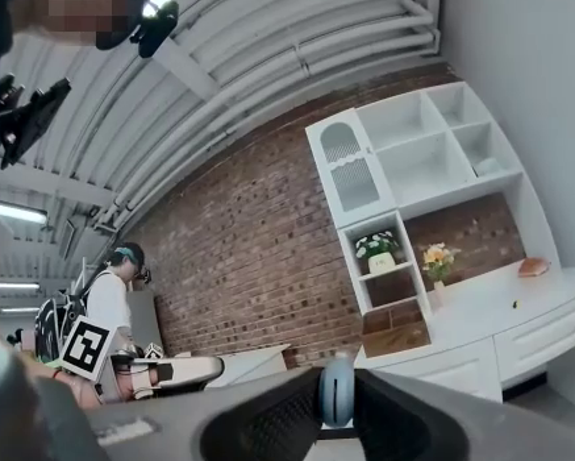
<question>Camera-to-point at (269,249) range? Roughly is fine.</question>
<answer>145 cm</answer>
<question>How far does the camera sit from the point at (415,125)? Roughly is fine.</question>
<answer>107 cm</answer>
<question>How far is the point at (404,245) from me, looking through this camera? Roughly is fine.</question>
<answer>80 cm</answer>
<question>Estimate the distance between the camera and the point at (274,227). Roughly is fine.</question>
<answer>148 cm</answer>
